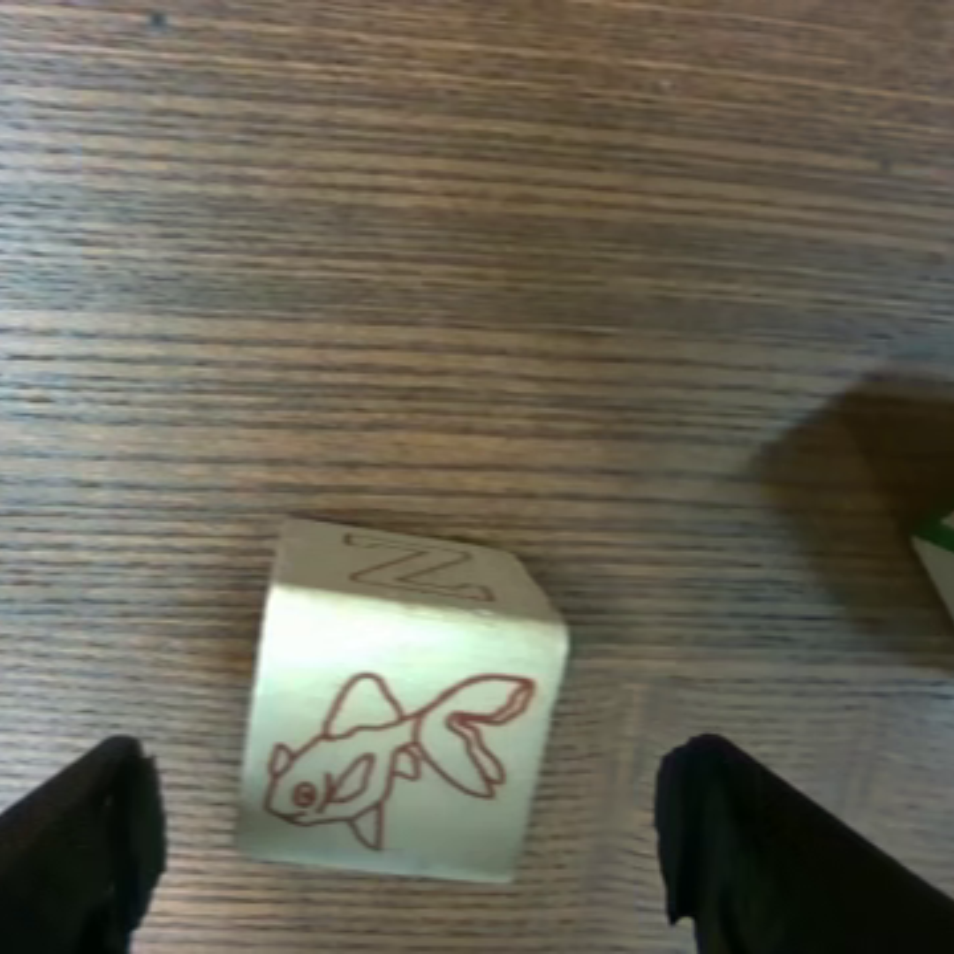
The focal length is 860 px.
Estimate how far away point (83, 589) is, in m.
0.111
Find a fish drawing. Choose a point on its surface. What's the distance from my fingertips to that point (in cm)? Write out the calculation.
Where the fingertips would meet: at (415, 784), depth ≈ 9.5 cm
Fish drawing: at (377, 743), depth ≈ 8.5 cm
Forward = object depth - fingertip depth = 8.5 - 9.5 = -1.0 cm
Right of the fingertips ≈ -0.4 cm
Down from the fingertips ≈ -0.8 cm
Distance = √(forward² + right² + down²) = √((-1.0)² + (-0.4)² + (-0.8)²) = 1.3 cm
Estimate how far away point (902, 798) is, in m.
0.129
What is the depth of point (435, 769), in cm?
8.6
